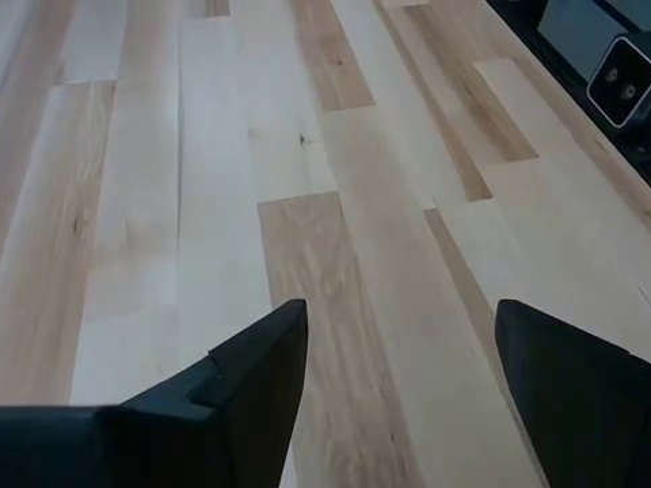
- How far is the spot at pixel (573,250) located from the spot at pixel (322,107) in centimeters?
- Close to 18 cm.
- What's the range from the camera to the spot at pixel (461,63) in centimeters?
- Looks like 33 cm.
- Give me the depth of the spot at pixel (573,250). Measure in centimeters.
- Somewhere near 22 cm.
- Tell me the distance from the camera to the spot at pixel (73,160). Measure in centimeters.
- Roughly 28 cm from the viewpoint.
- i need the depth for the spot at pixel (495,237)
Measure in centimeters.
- The spot at pixel (495,237) sits about 23 cm away.
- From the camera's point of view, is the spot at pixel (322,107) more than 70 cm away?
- no
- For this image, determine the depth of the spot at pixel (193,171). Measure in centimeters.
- That's 27 cm.
